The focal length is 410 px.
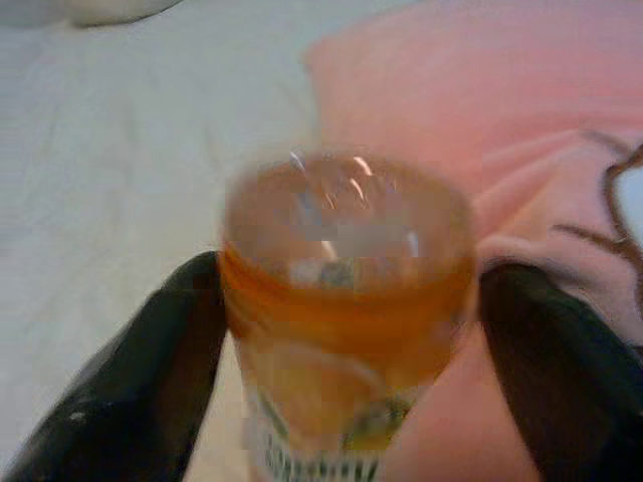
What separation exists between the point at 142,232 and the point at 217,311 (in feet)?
0.893

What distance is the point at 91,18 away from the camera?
0.838 meters

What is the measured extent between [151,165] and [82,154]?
0.091 metres

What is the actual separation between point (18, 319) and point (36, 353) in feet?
0.125

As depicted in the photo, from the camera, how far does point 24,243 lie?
33.3 centimetres

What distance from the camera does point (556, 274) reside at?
0.088 meters

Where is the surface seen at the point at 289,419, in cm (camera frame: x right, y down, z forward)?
(-0.8, 4.0, 9.4)

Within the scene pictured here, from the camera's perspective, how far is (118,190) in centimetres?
36.9

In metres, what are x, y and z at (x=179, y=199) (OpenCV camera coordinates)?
(-0.122, -0.037, 0.347)

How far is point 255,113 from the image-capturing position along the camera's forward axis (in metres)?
0.427

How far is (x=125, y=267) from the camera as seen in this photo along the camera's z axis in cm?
30.0

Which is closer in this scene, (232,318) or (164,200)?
(232,318)

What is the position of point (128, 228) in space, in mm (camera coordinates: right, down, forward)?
(-157, -12, 330)

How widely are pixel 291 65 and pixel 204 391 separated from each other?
0.477 m

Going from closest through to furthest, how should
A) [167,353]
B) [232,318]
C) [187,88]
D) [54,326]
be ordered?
[167,353], [232,318], [54,326], [187,88]

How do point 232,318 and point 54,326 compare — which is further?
point 54,326

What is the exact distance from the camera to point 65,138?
0.449m

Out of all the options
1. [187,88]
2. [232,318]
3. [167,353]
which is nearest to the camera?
[167,353]

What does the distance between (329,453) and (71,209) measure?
0.348 m

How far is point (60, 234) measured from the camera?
0.336 metres

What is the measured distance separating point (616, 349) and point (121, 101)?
0.549 m

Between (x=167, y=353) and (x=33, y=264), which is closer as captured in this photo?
(x=167, y=353)

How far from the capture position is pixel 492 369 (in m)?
0.089
